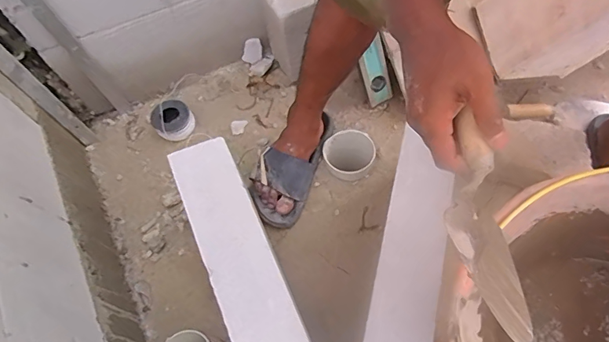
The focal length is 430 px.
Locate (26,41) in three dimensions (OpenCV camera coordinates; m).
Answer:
(-0.515, -0.242, 0.914)

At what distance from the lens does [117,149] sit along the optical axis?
108.0 cm

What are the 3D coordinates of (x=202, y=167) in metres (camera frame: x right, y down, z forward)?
(-0.166, -0.004, 0.760)

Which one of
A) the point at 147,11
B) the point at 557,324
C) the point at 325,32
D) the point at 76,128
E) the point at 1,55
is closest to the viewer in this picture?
the point at 557,324

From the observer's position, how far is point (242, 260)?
69.7cm

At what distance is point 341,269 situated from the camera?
873mm

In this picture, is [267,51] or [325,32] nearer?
[325,32]

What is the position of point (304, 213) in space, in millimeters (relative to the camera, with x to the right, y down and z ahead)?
(5, 95, 939)

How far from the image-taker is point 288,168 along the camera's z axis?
2.995 ft

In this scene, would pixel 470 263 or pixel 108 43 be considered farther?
pixel 108 43

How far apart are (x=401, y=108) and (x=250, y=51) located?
0.406m

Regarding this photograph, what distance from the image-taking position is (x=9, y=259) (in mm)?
579

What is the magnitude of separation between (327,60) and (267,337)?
467 millimetres

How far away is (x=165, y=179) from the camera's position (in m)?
1.017

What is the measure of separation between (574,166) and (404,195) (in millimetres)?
403

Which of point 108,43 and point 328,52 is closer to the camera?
point 328,52

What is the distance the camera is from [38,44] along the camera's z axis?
0.922m

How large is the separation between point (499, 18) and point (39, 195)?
101.3cm

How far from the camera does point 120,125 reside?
1117 millimetres

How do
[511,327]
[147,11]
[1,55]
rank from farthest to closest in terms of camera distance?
1. [147,11]
2. [1,55]
3. [511,327]

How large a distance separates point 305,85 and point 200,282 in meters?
0.451

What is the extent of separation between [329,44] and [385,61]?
0.906 ft

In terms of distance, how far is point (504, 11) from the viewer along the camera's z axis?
1003mm
